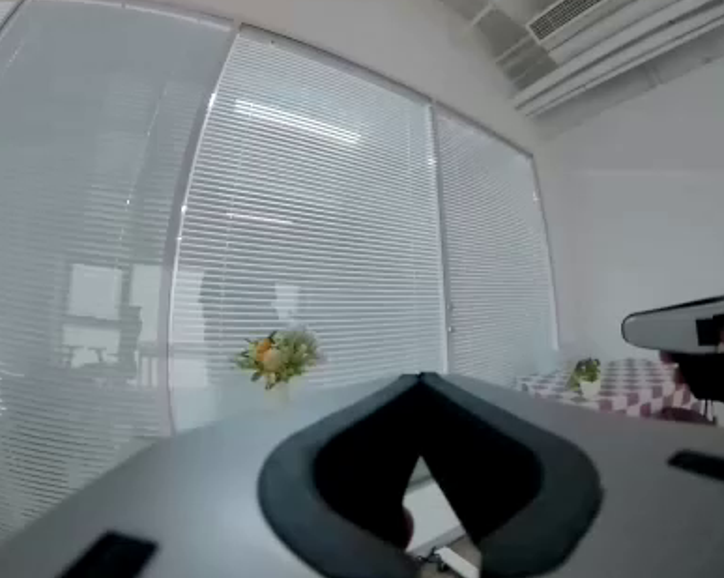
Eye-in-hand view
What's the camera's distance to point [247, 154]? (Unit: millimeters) 883 millimeters
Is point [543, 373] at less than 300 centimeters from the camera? yes
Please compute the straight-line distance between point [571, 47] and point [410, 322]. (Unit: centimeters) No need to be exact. 204 centimeters
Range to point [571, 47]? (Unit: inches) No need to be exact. 43 inches
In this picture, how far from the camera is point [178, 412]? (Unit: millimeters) 757 millimeters
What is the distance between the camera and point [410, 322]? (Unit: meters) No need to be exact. 1.13 meters
